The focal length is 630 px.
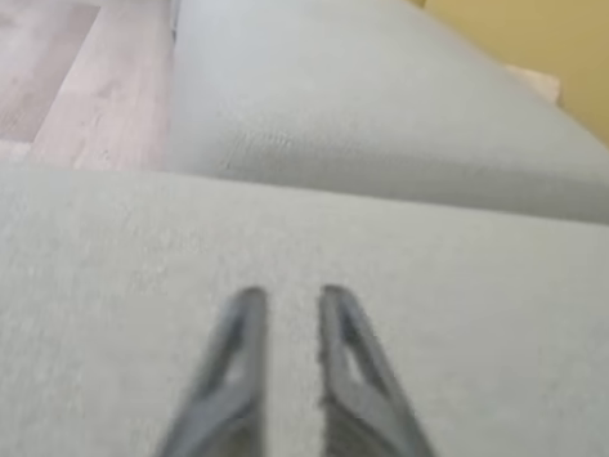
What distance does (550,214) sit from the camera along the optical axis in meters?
0.733

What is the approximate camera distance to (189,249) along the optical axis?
34.6 centimetres

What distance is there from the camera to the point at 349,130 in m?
0.684

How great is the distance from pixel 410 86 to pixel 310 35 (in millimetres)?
198

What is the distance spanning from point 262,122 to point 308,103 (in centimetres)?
6.6

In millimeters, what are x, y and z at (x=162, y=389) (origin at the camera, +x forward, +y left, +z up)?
(250, 57, -65)

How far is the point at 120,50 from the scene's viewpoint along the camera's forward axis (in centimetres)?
187.4

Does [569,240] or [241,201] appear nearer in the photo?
[241,201]

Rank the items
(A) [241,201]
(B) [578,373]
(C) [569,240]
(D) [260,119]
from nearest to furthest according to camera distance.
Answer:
(B) [578,373], (A) [241,201], (C) [569,240], (D) [260,119]

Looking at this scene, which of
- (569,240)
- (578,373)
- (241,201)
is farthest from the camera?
(569,240)

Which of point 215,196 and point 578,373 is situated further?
point 215,196

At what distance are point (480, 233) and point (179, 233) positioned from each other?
0.218 meters

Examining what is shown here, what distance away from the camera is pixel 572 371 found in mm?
315

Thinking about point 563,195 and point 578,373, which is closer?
point 578,373

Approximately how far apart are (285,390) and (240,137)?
0.437m

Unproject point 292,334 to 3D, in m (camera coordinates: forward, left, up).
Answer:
(0.296, 0.005, -0.050)

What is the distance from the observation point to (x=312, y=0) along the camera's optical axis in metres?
1.121

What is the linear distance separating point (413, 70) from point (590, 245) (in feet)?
1.453

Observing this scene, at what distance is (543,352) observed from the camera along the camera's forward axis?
0.326 m

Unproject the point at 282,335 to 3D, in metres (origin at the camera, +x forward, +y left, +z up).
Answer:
(0.291, 0.010, -0.050)

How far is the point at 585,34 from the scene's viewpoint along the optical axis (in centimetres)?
101.5

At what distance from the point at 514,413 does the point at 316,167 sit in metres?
0.413

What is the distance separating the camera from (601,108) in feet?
3.116
